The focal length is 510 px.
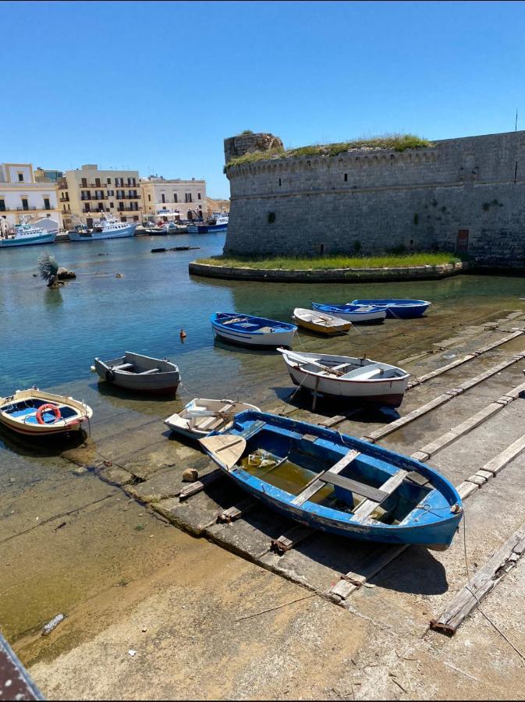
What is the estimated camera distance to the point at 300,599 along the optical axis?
4484mm

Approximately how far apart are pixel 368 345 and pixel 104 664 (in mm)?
11132

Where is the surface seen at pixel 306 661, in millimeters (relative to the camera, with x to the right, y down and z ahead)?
(330, 2304, 3789)

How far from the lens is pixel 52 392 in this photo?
37.6 feet

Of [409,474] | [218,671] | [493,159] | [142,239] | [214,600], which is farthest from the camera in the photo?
[142,239]

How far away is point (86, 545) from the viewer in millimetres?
5777

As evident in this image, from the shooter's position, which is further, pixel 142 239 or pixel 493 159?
pixel 142 239

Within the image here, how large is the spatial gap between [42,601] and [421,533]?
367cm

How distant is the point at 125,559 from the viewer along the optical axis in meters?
5.43

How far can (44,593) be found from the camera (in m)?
5.05

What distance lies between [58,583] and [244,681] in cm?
247

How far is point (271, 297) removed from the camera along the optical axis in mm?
21859

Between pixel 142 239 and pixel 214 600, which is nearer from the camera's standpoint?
pixel 214 600

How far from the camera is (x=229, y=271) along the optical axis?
89.6 ft

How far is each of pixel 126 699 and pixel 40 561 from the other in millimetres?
2482

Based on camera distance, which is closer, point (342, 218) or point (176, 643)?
point (176, 643)

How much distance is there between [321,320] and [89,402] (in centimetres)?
763

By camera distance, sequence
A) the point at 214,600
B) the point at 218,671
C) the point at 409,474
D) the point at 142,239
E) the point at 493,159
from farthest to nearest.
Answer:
the point at 142,239 → the point at 493,159 → the point at 409,474 → the point at 214,600 → the point at 218,671

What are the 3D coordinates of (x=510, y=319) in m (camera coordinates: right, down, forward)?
(7.75, -0.99, 15.94)

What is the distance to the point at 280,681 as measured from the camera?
11.9ft

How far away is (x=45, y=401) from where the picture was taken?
382 inches

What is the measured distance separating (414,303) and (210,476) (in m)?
12.1

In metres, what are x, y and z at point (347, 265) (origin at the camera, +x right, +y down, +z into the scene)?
(4.07, -4.09, 24.42)
